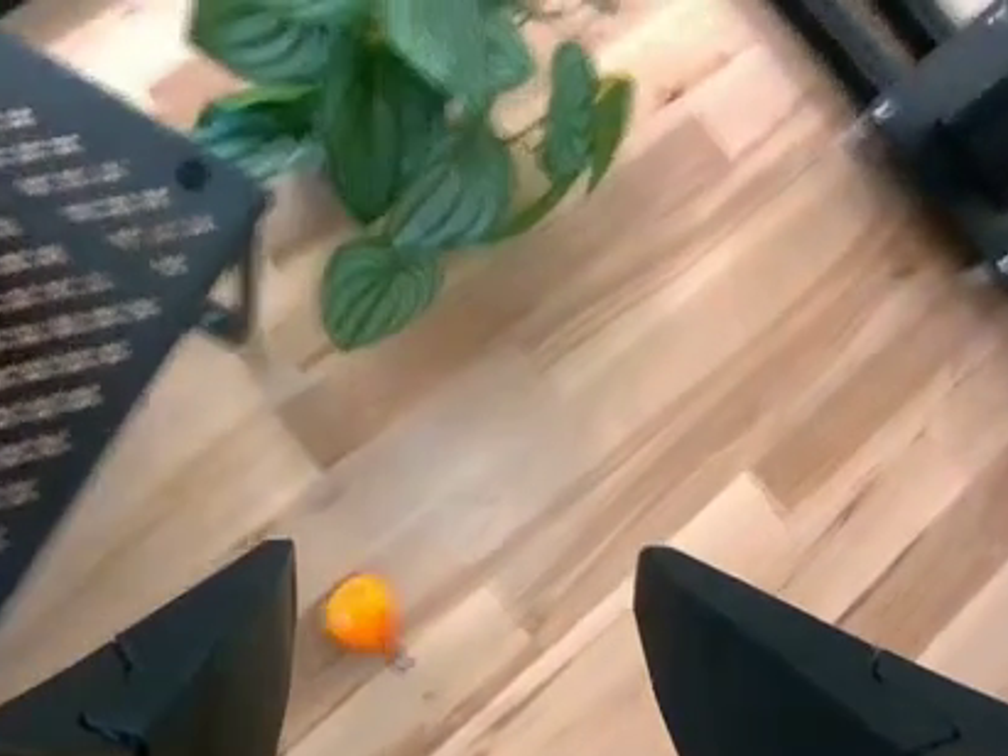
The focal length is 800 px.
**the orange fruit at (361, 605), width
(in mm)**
Roughly 33 mm.

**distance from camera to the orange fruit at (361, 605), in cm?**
34.8 cm or so.

